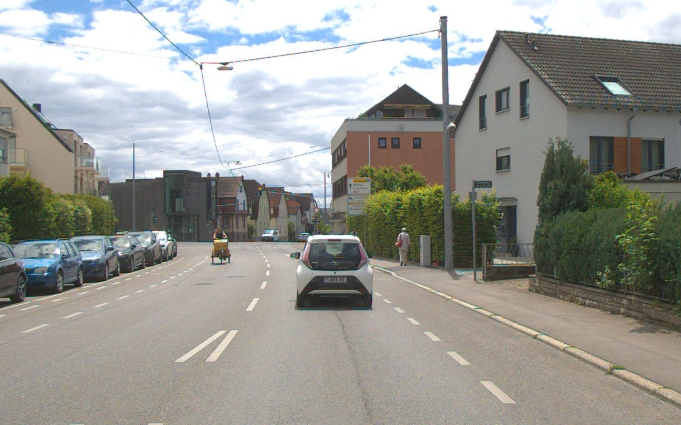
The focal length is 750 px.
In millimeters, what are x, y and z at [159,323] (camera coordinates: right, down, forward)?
(-3150, 1835, 13205)

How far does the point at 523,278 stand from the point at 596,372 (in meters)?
14.9

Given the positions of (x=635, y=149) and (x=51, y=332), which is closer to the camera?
(x=51, y=332)

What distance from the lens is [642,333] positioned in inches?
421

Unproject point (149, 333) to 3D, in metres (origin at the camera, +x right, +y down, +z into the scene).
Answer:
(-2.94, 1.79, 11.72)

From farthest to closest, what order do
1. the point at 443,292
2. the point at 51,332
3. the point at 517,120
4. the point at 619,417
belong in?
the point at 517,120 → the point at 443,292 → the point at 51,332 → the point at 619,417

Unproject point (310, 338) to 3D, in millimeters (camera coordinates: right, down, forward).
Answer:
(-437, 1777, 11157)

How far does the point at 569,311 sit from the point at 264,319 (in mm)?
5566

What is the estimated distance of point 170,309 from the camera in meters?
15.7

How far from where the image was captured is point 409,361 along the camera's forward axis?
29.5 ft

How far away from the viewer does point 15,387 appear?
7.73 m

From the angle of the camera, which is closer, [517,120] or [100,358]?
[100,358]

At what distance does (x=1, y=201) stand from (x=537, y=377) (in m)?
28.2

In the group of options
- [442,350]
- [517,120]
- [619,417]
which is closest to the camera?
[619,417]

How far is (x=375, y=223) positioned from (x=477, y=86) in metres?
9.10

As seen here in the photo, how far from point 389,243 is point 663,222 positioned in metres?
27.9

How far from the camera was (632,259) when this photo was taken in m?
12.8

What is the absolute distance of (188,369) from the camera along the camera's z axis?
8635 millimetres

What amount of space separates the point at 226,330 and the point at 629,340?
609 centimetres

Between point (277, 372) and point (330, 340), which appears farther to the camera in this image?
point (330, 340)

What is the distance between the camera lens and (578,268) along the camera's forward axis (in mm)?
15213

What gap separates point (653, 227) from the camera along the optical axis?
11783 millimetres

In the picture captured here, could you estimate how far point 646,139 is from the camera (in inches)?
1290
